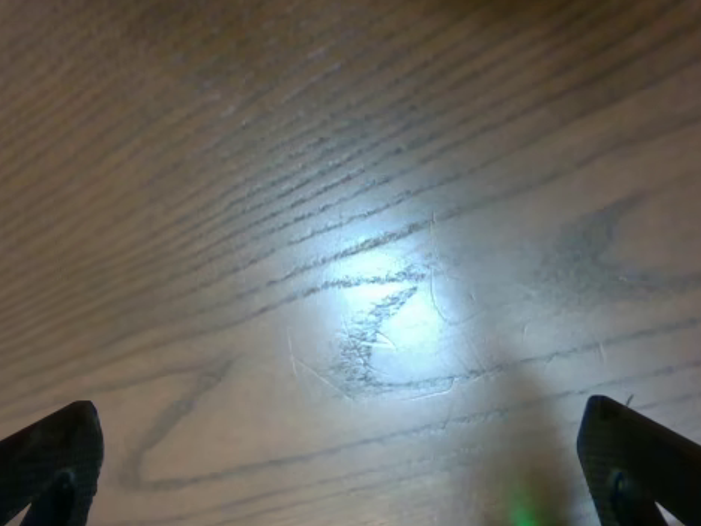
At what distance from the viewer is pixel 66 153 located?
0.163 metres

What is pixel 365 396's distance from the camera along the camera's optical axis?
0.667ft

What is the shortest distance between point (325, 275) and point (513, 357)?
0.260 ft

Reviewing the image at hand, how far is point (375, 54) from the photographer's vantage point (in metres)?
0.141

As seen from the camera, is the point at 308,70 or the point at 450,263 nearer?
the point at 308,70

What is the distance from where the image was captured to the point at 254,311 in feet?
0.616

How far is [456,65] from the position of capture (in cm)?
14.1

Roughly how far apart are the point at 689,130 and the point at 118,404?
24.3 centimetres

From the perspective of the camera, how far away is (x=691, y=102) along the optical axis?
140 mm

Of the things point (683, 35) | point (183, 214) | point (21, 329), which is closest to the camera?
point (683, 35)

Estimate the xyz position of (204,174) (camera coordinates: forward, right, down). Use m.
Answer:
(0.163, -0.050, -0.030)

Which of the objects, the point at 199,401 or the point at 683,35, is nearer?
the point at 683,35

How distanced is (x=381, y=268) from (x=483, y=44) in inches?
3.08

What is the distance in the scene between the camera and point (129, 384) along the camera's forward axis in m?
0.212

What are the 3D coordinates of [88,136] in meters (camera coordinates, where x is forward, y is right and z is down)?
(0.160, -0.088, -0.043)

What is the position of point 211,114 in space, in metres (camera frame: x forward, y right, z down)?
(0.153, -0.044, -0.048)

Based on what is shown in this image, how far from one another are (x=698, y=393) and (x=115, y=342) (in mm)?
233

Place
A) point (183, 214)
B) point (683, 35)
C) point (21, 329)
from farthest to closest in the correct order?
1. point (21, 329)
2. point (183, 214)
3. point (683, 35)

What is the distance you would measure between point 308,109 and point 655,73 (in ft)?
0.327

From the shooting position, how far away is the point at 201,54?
0.145 metres

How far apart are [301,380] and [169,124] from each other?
11.2cm

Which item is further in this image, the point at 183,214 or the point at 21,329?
the point at 21,329

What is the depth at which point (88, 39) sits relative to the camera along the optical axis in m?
0.145
